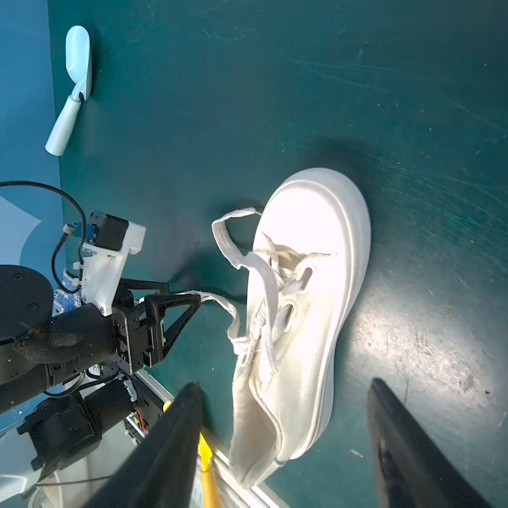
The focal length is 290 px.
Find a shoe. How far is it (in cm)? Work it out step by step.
Pixel: (305, 263)
Edges: (232, 474), (306, 170)
Apparent size = √((306 − 232)² + (474 − 170)²) = 313 px
Physical size ≈ 23.3 cm
Distance = focal length × physical size ÷ apparent size = 290 × 23.3 ÷ 313 = 21.6 cm
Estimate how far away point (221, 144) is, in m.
0.303
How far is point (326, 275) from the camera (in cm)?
20.6
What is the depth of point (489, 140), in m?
0.180
